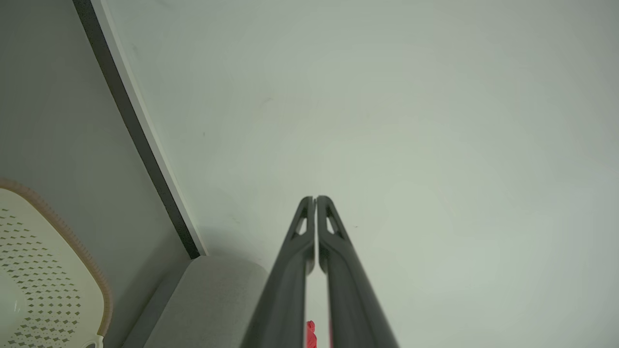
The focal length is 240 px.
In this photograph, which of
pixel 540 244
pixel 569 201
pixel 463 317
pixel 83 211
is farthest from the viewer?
pixel 463 317

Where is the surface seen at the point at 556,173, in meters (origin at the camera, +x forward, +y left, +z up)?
(0.615, -0.673, 0.030)

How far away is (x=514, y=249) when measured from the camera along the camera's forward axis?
77.1 cm

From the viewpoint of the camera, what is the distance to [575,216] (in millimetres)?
682

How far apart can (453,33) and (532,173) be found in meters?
0.44

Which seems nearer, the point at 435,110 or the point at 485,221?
the point at 435,110

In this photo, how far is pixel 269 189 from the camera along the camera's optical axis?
0.69 meters

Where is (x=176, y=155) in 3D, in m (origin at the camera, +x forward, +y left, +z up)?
(0.642, 0.367, 0.080)

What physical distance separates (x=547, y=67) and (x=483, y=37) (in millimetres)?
171

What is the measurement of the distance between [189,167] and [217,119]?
177mm

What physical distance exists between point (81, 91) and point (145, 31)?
187mm

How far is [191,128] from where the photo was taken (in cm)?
60.1

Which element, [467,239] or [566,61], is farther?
[467,239]

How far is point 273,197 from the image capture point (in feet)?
2.33

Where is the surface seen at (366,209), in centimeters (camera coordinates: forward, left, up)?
(72.1, -17.3, -7.5)

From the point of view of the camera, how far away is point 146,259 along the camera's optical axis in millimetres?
651

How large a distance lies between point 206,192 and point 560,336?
67.89 inches

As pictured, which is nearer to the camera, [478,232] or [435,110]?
[435,110]

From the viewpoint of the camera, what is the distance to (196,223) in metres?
0.77

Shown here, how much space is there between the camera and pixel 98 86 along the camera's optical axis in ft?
1.70

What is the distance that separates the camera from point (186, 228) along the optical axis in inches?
30.64

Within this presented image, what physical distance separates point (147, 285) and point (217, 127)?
0.49 m

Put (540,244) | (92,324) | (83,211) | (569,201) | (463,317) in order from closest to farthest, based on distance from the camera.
(92,324)
(83,211)
(569,201)
(540,244)
(463,317)
